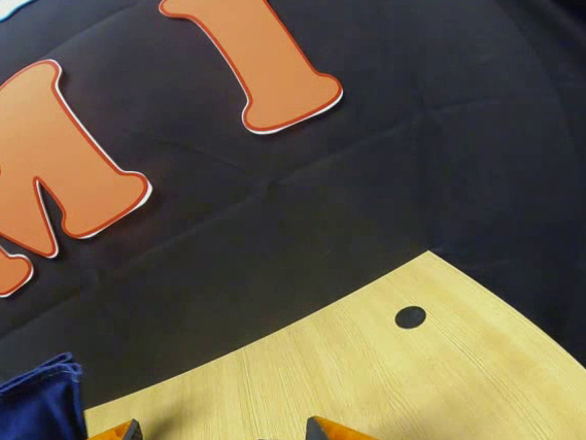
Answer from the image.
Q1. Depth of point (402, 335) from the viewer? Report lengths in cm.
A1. 45.8 centimeters

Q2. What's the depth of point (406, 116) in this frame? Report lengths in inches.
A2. 19.3 inches

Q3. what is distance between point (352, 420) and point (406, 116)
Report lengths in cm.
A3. 50.1 centimeters

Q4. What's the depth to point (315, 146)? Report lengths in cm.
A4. 46.4 centimeters

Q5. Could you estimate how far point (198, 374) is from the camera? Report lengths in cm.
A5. 52.6 centimeters

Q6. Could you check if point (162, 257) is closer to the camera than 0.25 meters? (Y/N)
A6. N

